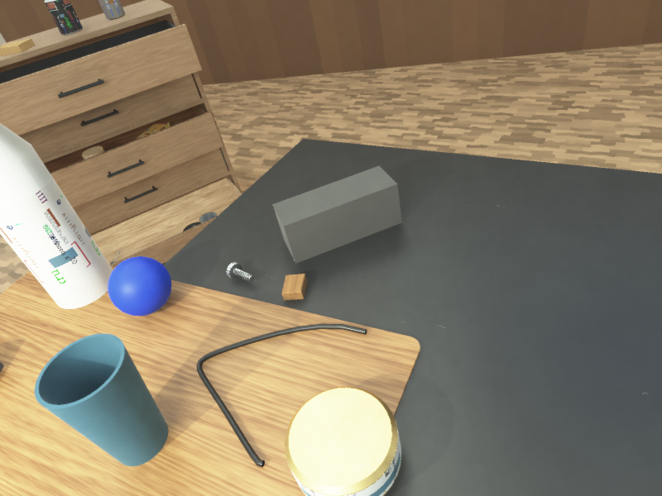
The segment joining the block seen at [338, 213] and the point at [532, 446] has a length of 12.0 inches.
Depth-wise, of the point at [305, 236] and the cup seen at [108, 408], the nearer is the cup seen at [108, 408].
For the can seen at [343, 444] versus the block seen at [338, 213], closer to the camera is the can.
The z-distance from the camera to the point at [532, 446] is 13.9 inches.
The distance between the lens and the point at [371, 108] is 105.8 inches.
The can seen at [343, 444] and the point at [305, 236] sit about 10.4 inches from each other.
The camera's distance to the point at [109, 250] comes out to 78.9 inches.
